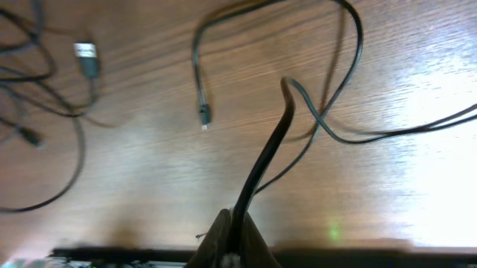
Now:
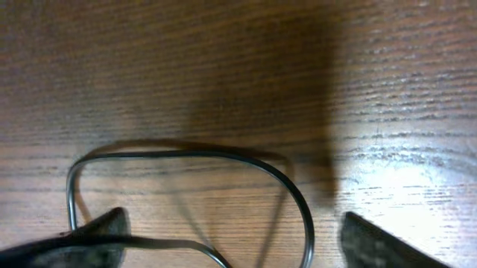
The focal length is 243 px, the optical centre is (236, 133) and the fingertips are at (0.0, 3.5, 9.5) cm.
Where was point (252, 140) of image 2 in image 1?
out of view
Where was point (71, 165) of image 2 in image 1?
[192, 37]
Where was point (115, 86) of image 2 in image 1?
out of view
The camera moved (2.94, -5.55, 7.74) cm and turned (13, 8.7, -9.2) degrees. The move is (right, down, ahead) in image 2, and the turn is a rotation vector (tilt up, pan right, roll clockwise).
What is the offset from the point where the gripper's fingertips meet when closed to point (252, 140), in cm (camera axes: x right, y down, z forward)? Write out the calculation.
Match in image 1: out of view, so can't triangulate
Depth ≈ 9.9 cm
Right of the camera = (x - centre x) * depth / focal length = (252 - 236) * 9.9 / 243 = 0.7 cm
Down from the camera = (y - centre y) * depth / focal length = (140 - 133) * 9.9 / 243 = 0.3 cm
Offset = (right, down, depth) - fingertips = (0.7, 0.3, 9.9) - (0.0, 3.5, 9.5) = (0.7, -3.2, 0.4) cm
Is that point where the fingertips would close? no
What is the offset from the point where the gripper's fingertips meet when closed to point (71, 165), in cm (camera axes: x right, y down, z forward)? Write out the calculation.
Match in image 1: (192, 37)
Lens distortion: small
Corrected for the turn = (192, 37) rotated by (-13, -8.7, 9.2) degrees = (168, 86)
Shift in x = 168 - 71 = 97 px
Pixels from centre = 168 - 236 = -68 px
Depth = (focal length * move right - pixels from centre * move ahead) / shift = (243 * 2.94 - (-68) * 7.74) / 97 = (714.42 - (-526.32)) / 97 = 1240.74 / 97 = 12.8 cm
Right of the camera = (x - centre x) * depth / focal length = (71 - 236) * 12.8 / 243 = -8.7 cm
Down from the camera = (y - centre y) * depth / focal length = (165 - 133) * 12.8 / 243 = 1.7 cm
Offset = (right, down, depth) - fingertips = (-8.7, 1.7, 12.8) - (0.0, 3.5, 9.5) = (-8.7, -1.8, 3.3) cm
Is that point where the fingertips would close? no
